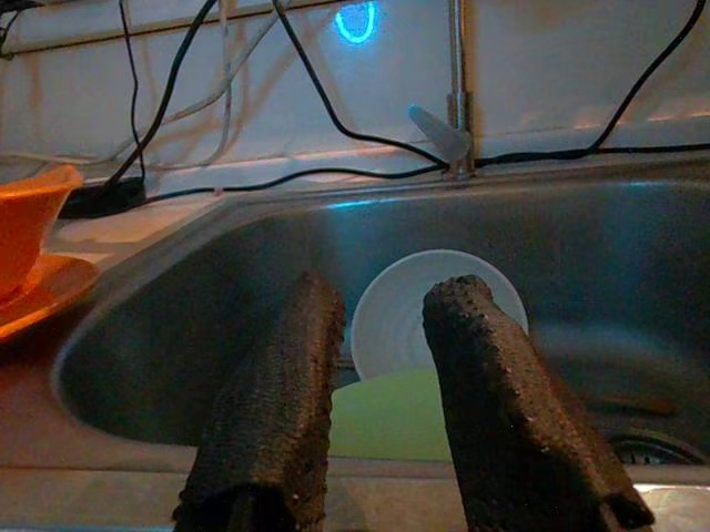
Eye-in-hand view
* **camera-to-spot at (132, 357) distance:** 27.5 centimetres
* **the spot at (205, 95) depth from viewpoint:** 54.4 centimetres
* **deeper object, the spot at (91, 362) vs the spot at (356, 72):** the spot at (356, 72)
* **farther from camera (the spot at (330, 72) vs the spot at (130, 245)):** the spot at (330, 72)
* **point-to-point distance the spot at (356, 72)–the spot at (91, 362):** 41.6 centimetres
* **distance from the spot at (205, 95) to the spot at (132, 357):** 38.1 centimetres
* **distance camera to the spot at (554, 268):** 46.1 centimetres
